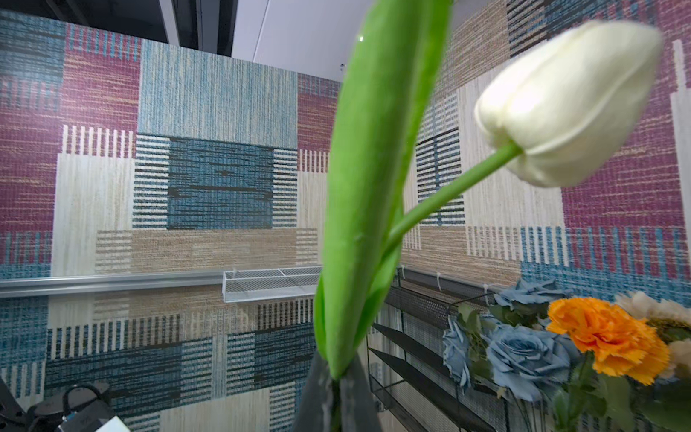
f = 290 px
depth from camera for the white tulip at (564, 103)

0.075 m

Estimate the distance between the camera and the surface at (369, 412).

0.069 m

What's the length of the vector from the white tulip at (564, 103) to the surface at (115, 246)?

0.813 m

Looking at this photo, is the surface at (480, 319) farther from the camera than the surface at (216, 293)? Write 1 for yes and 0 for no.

0

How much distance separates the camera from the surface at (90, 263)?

0.620 m

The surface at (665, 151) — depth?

0.382 m

